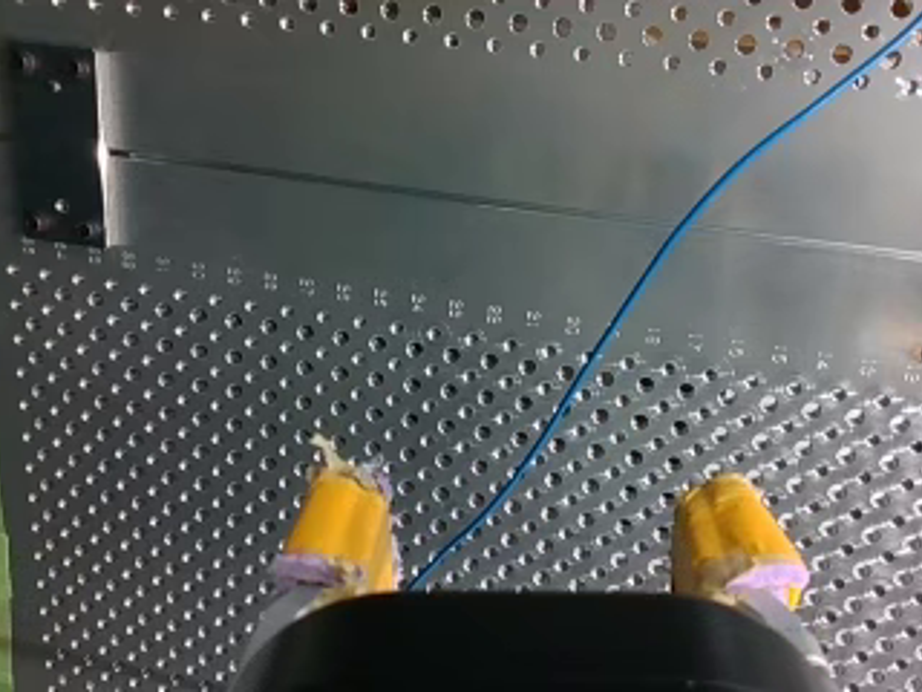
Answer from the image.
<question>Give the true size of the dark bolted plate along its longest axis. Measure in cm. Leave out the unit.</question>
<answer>9.7</answer>
